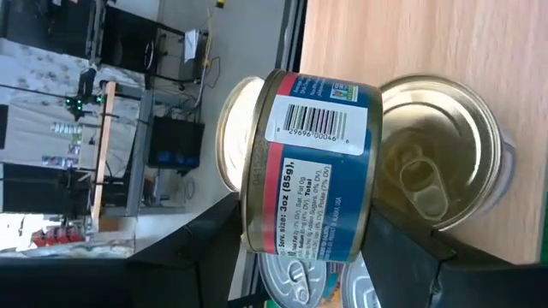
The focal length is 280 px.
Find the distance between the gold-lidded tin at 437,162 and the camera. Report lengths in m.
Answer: roughly 0.135 m
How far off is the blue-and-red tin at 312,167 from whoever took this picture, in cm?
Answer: roughly 8.8 cm
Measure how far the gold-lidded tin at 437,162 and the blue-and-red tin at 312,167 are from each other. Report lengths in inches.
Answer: roughly 3.3 in
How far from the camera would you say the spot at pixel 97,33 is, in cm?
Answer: roughly 252.6 cm
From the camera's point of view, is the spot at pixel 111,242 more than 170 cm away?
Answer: yep
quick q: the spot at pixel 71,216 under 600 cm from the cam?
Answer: yep
